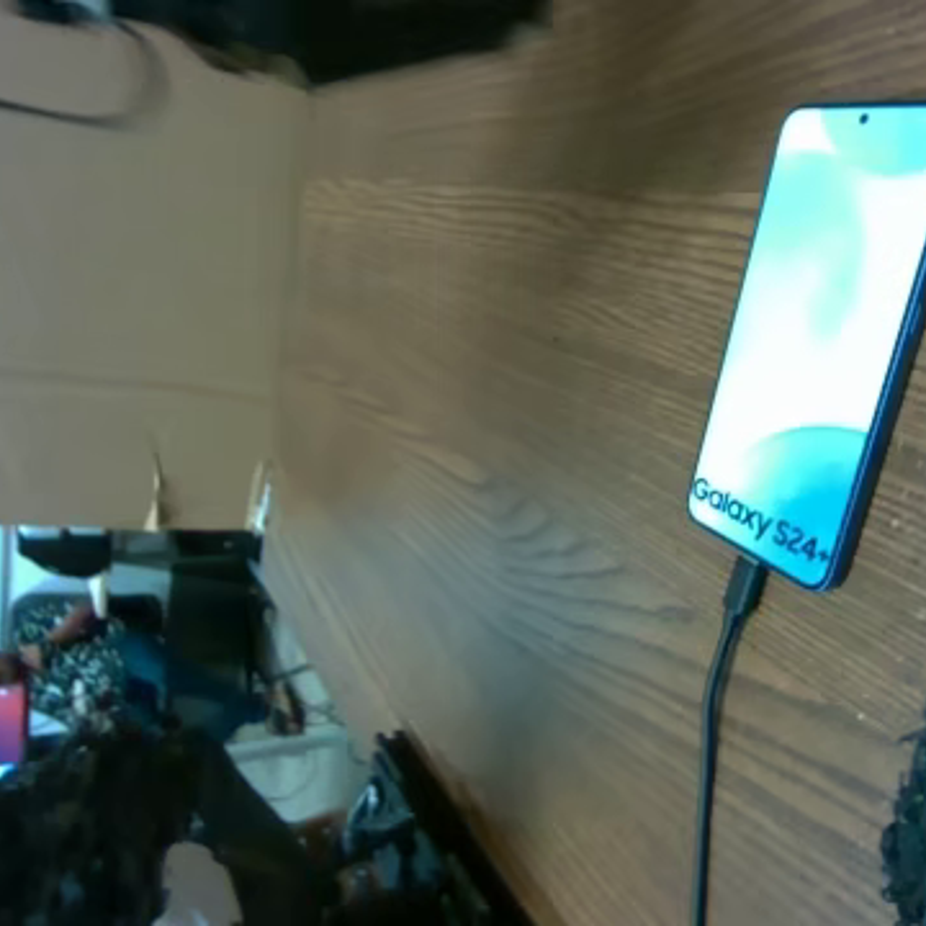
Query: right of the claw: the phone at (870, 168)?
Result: yes
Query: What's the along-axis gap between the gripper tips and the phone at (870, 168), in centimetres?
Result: about 20.9 cm
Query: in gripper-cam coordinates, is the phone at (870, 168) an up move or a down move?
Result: up
